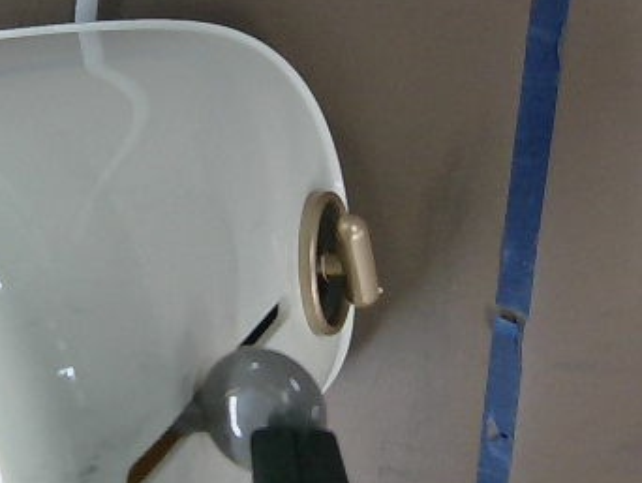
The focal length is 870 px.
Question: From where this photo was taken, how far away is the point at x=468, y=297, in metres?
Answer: 0.279 metres, roughly.

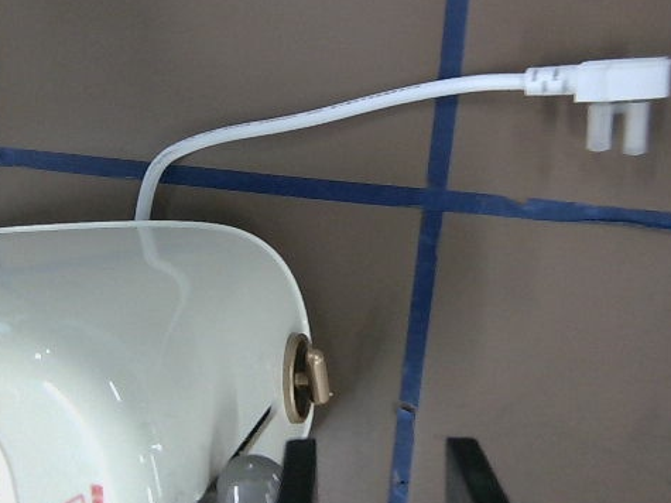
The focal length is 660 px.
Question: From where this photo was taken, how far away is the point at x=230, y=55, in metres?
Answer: 0.313 metres, roughly.

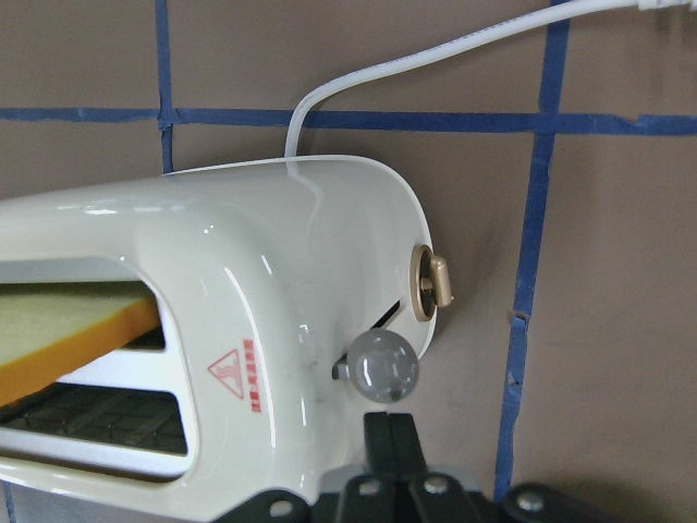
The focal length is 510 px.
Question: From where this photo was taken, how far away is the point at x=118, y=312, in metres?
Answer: 0.183 metres, roughly.

